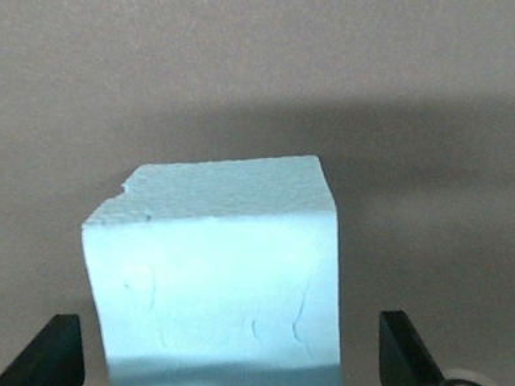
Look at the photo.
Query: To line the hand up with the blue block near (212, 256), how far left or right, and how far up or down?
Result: left by 1 mm, up by 45 mm
